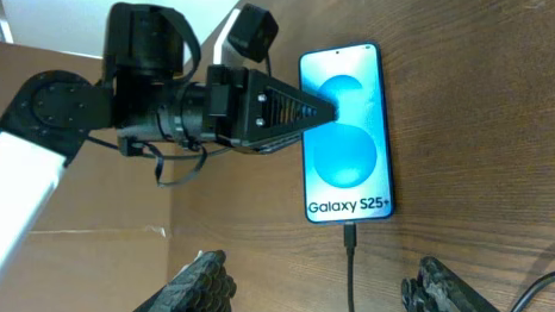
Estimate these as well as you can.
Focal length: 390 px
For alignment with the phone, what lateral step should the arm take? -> 1.9 cm to the right.
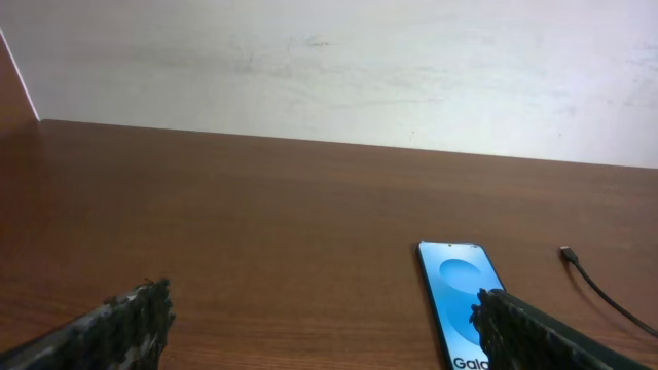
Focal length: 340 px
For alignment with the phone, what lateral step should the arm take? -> 13.4 cm to the right.
